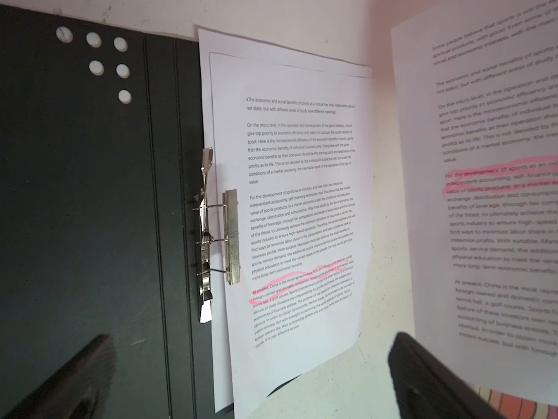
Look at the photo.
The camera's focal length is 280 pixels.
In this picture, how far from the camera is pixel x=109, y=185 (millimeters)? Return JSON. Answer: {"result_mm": 169}
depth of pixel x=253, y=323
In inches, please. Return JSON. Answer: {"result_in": 10.5}
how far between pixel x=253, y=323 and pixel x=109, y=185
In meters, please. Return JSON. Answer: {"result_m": 0.173}
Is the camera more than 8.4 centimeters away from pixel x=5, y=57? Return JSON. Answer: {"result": true}
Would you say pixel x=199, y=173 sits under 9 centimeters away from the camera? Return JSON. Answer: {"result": false}
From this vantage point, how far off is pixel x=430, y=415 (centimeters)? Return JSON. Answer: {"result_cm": 8.6}
